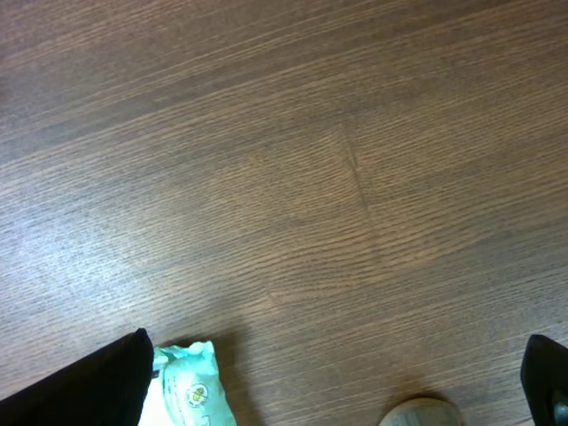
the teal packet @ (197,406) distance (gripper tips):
0.16 meters
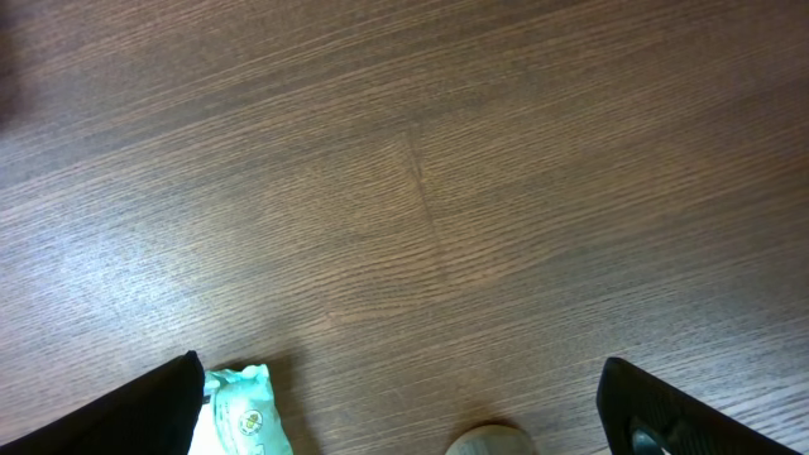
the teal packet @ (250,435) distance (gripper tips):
0.16 meters
